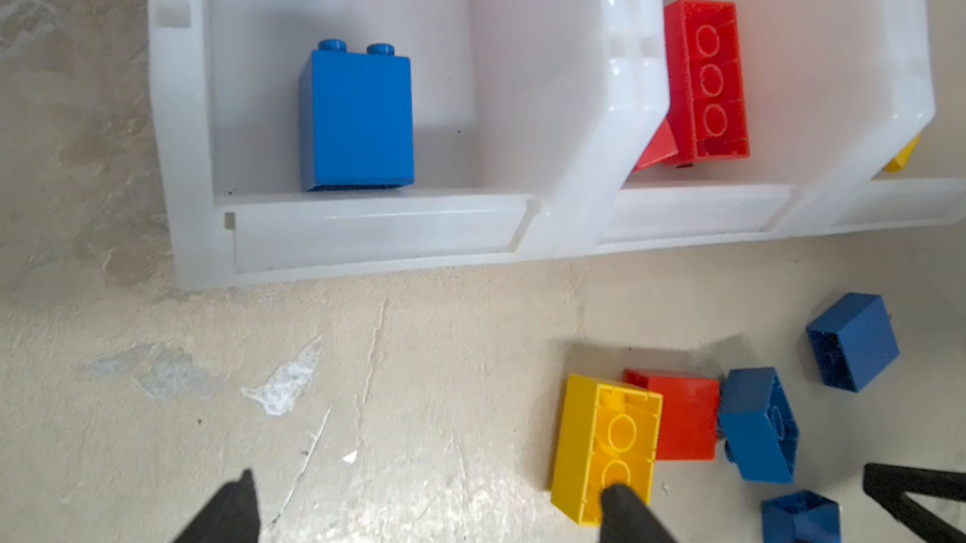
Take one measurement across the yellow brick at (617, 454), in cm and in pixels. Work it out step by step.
Real span ≈ 3.8 cm
Edge pixels: (557, 447), (654, 459)
Span in pixels = √((654 − 557)² + (459 − 447)²) = 98 px
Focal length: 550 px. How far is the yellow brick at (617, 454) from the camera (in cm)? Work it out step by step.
Depth = focal length × real span / span in pixels = 550 × 3.8 / 98 = 21.3 cm
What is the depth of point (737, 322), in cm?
26.7
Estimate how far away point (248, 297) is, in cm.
18.9
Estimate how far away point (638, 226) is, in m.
0.20
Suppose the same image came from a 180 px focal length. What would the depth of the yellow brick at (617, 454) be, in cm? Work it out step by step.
Depth = focal length × real span / span in pixels = 180 × 3.8 / 98 = 7.0 cm
